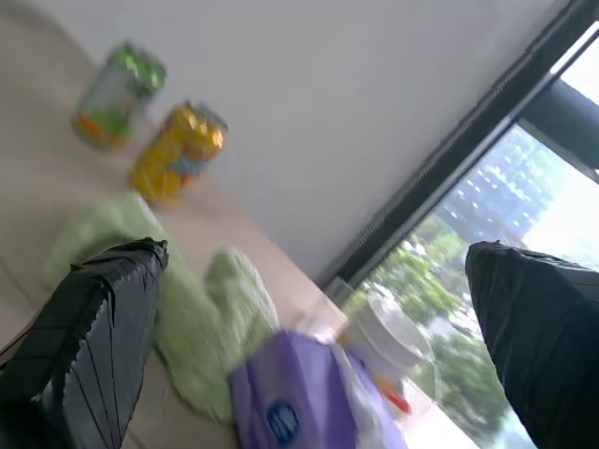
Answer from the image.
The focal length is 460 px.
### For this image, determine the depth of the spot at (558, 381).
Maybe 7.5 cm.

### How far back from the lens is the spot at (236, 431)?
30.1 cm, roughly.

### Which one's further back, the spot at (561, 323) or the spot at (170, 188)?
Looks like the spot at (170, 188).

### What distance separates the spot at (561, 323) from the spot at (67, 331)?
They're about 7.4 cm apart.

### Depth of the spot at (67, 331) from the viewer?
It's about 6.0 cm away.

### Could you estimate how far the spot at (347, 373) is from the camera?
I'd say 29.5 cm.

